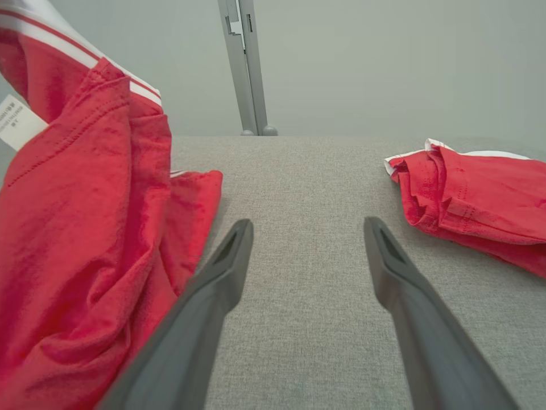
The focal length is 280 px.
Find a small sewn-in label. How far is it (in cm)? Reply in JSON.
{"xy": [16, 124], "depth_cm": 17.0}
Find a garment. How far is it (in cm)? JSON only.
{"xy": [102, 224], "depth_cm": 16.5}
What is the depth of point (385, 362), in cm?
17.8
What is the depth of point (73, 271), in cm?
15.3
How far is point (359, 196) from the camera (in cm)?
29.8
